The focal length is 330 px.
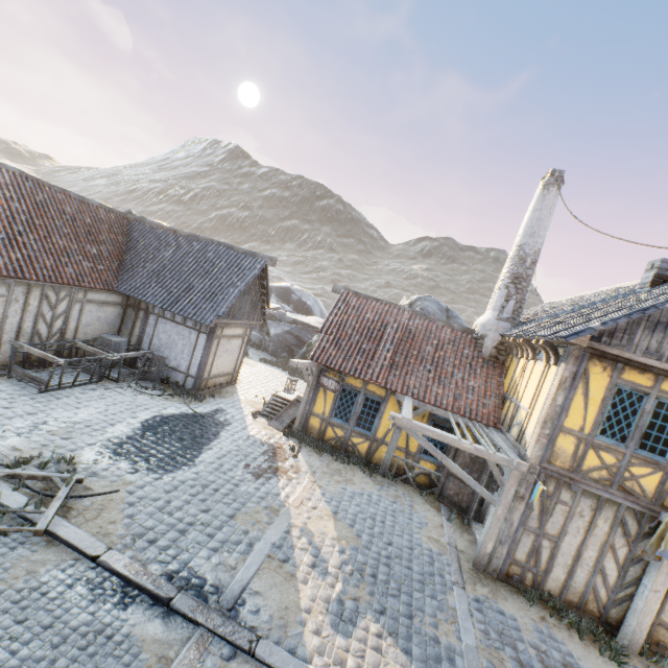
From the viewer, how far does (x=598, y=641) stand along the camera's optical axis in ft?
22.5

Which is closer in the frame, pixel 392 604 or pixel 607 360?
pixel 392 604

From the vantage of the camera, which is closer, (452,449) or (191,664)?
(191,664)

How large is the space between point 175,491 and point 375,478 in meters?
6.24

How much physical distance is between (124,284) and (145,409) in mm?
5347

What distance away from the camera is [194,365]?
13.1m

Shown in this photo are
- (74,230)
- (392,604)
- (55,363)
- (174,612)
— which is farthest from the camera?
(74,230)

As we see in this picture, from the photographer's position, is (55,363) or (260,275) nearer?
(55,363)

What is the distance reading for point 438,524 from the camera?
961 cm

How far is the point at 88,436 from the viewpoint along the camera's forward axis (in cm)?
839

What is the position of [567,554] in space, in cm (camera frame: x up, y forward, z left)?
(-510, 772, -539)

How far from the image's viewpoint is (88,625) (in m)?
4.47

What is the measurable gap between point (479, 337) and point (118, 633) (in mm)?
12196

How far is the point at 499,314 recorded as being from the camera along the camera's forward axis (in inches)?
483

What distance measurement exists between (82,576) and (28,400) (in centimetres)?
635

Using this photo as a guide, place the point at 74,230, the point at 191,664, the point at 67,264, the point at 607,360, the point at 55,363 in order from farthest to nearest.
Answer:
1. the point at 74,230
2. the point at 67,264
3. the point at 55,363
4. the point at 607,360
5. the point at 191,664

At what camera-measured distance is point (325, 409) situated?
12.2 meters

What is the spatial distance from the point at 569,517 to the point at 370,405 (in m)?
6.09

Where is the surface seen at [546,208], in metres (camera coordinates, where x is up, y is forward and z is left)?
(4.55, 12.07, -7.68)

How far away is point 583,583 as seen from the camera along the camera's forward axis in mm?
7645

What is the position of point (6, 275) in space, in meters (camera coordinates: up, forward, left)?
(1.66, 9.40, 9.21)

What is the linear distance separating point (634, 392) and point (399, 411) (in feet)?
20.4

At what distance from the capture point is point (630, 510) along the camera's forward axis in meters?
7.42
